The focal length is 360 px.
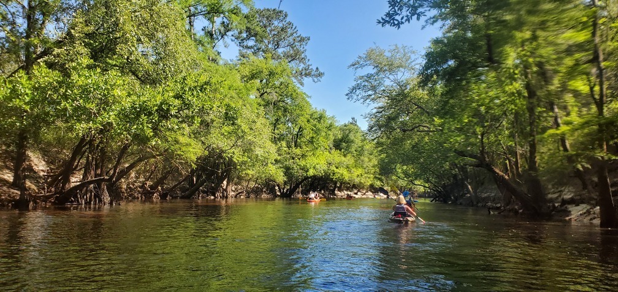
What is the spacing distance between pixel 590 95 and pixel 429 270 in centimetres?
796

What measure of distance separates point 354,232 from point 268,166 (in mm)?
27410

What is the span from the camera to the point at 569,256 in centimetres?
996

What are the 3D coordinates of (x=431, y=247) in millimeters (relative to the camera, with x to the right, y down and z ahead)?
(3908, 3252, 11469)

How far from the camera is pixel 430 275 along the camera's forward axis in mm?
7781

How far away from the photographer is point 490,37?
4.52 metres

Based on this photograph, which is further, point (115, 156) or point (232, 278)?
point (115, 156)

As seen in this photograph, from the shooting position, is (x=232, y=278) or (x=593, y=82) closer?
(x=232, y=278)

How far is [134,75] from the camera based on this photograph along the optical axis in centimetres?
2023

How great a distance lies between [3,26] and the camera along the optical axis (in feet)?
53.0

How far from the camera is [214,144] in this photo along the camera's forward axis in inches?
1136

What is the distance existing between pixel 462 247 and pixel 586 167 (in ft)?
38.0

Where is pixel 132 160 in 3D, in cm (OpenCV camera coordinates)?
(-1620, 130, 3300)

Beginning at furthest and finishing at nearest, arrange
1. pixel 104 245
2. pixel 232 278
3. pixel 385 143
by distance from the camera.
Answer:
pixel 385 143
pixel 104 245
pixel 232 278

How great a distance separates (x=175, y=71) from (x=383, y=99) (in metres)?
18.1

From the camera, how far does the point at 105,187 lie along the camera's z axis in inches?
1024

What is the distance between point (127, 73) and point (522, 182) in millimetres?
25746

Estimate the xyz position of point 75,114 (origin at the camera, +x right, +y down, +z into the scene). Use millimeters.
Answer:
(-10049, -1343, 15422)

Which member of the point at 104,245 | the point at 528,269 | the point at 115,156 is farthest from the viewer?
the point at 115,156

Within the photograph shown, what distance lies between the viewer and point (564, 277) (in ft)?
25.1

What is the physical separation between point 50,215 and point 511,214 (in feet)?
90.7

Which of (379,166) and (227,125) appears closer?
(227,125)

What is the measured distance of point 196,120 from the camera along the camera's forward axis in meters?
18.5
